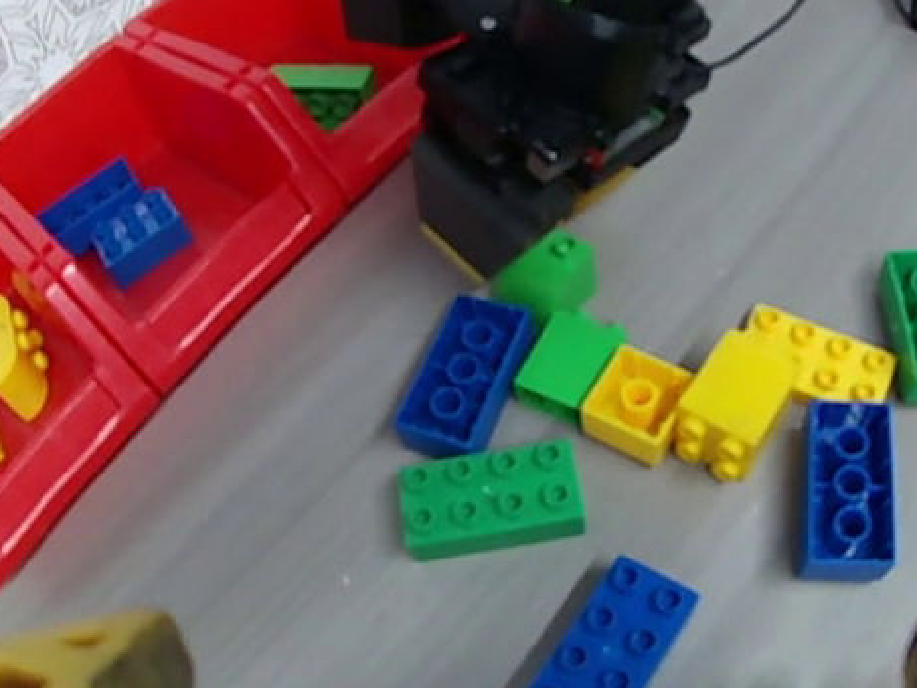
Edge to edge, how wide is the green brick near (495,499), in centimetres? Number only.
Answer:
3.4
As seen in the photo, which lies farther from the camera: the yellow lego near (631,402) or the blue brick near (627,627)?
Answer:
yellow lego
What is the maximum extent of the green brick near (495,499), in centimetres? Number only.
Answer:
6.3
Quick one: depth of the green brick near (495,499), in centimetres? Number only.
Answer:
28.3
